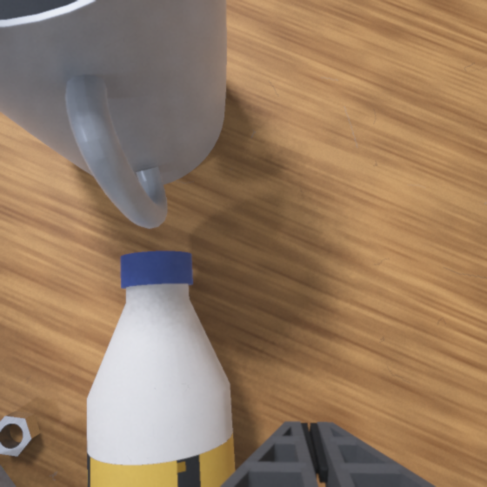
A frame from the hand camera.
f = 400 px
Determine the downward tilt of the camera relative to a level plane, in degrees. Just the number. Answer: 81
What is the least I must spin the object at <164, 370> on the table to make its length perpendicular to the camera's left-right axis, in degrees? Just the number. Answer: 5
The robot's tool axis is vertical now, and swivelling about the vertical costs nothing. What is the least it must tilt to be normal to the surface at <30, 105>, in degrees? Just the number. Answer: 89
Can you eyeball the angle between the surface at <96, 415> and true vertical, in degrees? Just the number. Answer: 48
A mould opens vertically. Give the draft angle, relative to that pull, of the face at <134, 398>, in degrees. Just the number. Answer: 66
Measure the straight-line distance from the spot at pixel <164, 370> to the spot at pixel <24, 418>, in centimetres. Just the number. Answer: 8.7
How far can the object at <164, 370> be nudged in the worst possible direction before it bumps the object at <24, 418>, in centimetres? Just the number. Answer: 3.8
